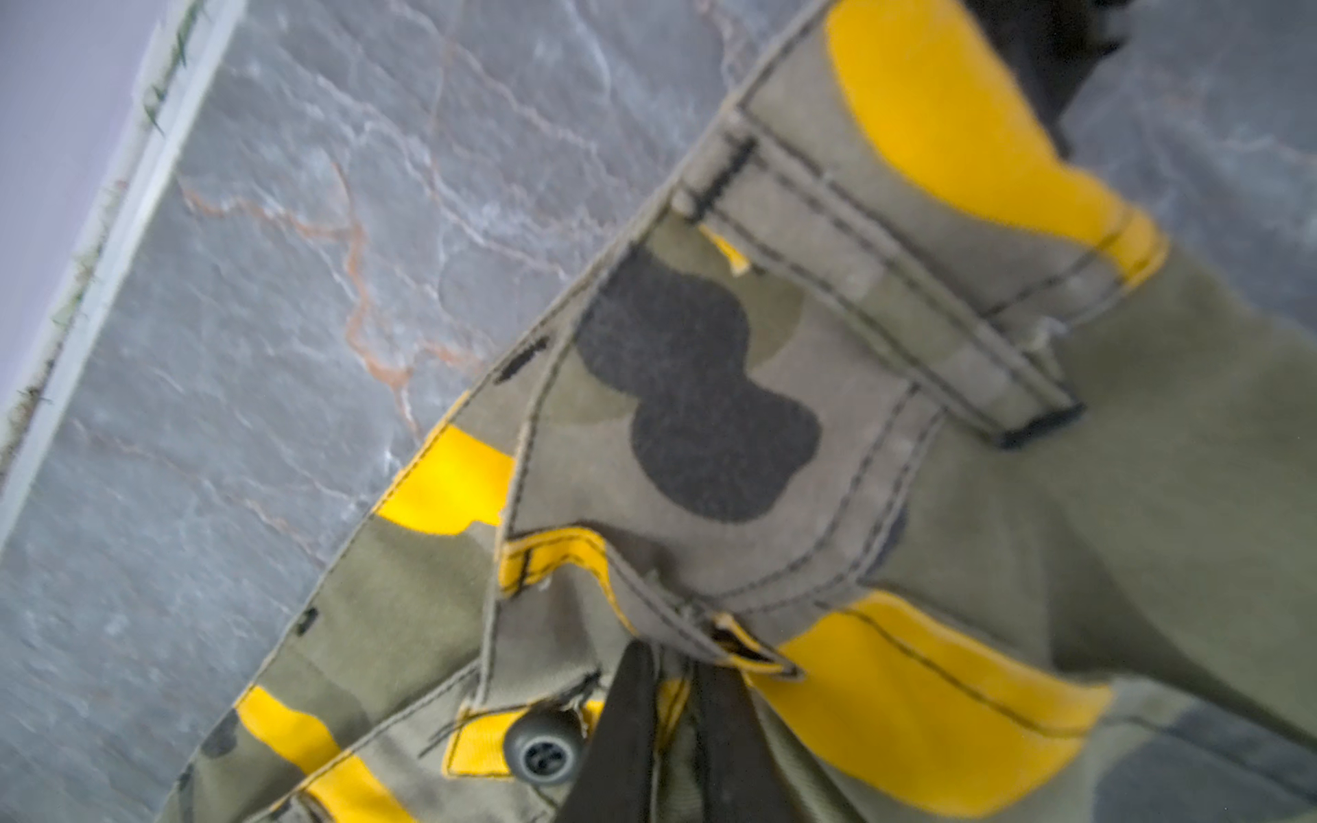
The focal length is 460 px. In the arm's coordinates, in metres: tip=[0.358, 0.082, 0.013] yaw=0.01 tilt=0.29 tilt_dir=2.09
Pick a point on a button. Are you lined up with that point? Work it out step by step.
Button: pixel (542, 741)
Going straight down, the gripper lands at: (660, 673)
Error right in the picture ≈ -0.023 m
Error up in the picture ≈ -0.012 m
Picture right, in the arm's axes = (cos(yaw), sin(yaw)) = (cos(0.01), sin(0.01)) = (1.000, 0.010)
Picture up, in the arm's axes = (-sin(yaw), cos(yaw)) = (-0.010, 1.000)
Move = error right · picture right + error up · picture up = -0.023 · (1.000, 0.010) + (-0.012) · (-0.010, 1.000) = (-0.023, -0.012) m
Goal = tip + move = (0.358, 0.082) + (-0.023, -0.012) = (0.335, 0.070) m
Distance to move = √((-0.023)² + (-0.012)²) = 0.026 m
Lined up (within 0.02 m)? 0.026 ≥ 0.02, so no
